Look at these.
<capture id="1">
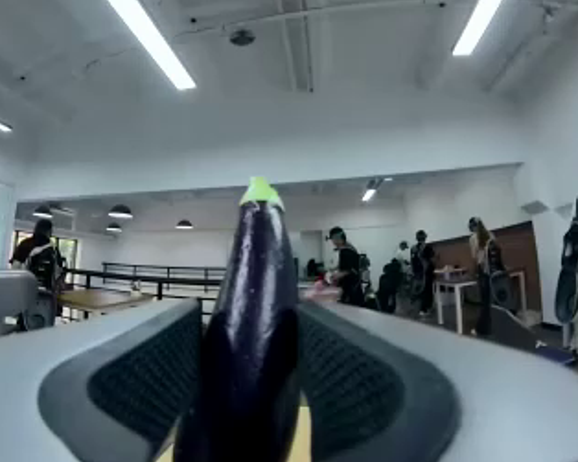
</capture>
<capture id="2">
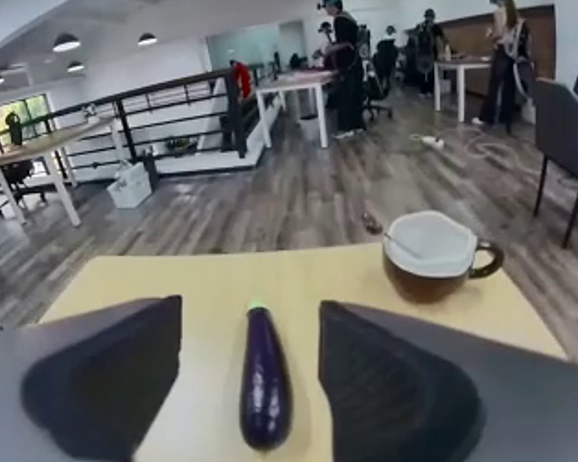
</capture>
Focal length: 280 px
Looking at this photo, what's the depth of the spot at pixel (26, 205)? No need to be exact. Roughly 2.8 meters.
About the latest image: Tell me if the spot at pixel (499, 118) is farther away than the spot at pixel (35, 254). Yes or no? yes
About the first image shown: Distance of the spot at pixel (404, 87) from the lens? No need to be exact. It's roughly 3.5 meters from the lens.
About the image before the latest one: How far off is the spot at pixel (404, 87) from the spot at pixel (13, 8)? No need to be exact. Around 5.2 meters.
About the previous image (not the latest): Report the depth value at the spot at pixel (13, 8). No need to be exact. The depth is 1.5 meters.
